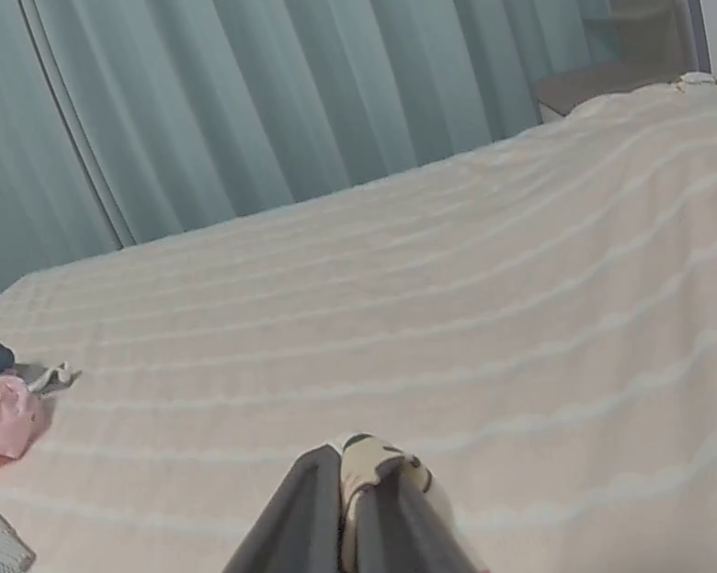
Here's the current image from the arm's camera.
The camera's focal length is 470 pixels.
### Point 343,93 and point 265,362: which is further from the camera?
Point 343,93, by depth.

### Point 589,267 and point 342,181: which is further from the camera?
Point 342,181, by depth.

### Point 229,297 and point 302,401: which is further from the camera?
Point 229,297, by depth.

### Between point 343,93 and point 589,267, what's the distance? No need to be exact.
Looks like 0.97 metres.

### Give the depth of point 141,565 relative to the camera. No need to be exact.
That's 0.34 metres.

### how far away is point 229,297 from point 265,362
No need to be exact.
Just about 0.23 metres.

